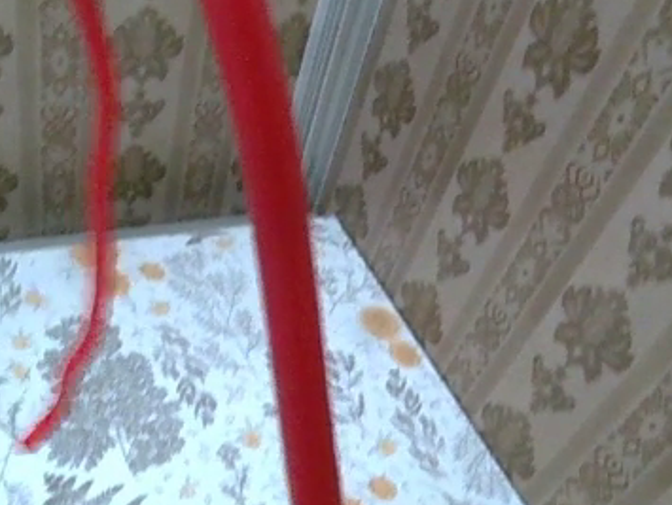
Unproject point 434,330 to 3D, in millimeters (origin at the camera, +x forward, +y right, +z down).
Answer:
(664, 87, 70)

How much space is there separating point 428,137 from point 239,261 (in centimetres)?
20.8

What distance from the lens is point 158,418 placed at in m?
0.546

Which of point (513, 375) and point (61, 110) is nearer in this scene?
point (513, 375)

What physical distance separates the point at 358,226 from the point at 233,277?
0.480 feet

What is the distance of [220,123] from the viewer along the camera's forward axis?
0.730 meters

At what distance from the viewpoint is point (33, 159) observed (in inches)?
26.04

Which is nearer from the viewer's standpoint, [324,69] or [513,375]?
[513,375]

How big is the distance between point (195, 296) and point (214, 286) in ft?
0.075

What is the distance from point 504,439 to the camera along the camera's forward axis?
59.7 cm

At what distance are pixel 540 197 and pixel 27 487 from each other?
0.409 meters

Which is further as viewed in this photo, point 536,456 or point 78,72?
point 78,72

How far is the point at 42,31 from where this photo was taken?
58.7 cm

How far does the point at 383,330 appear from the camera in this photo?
0.682 m

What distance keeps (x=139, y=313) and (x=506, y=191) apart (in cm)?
31.4

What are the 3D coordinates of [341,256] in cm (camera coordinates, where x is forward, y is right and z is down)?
(74.2, 0.5, 0.5)

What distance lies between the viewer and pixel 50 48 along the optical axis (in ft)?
1.969

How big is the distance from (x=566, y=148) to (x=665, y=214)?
0.087 meters

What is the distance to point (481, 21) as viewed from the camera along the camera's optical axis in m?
0.571

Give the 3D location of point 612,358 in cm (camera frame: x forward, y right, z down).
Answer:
(49.6, 18.3, 7.1)

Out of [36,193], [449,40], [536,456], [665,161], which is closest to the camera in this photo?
[665,161]

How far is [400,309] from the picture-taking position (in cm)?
70.5

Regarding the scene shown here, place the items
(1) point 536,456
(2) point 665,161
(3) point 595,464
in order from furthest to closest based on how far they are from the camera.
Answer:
(1) point 536,456
(3) point 595,464
(2) point 665,161
